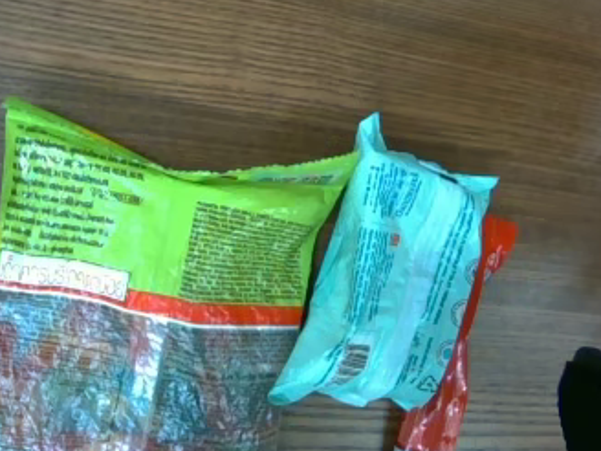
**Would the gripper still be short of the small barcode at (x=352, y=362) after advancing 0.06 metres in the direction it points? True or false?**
True.

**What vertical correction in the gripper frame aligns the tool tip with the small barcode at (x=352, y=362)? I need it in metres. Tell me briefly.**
Shift 0.106 metres down.

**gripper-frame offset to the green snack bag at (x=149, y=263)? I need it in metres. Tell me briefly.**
Shift 0.045 metres left, 0.060 metres down and 0.120 metres forward.

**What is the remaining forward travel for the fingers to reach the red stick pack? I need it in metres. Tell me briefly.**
The red stick pack: 0.130 metres.

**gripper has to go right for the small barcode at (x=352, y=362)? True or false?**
True.

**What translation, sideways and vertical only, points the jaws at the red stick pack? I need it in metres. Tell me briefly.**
Adjust 0.078 metres right and 0.162 metres down.

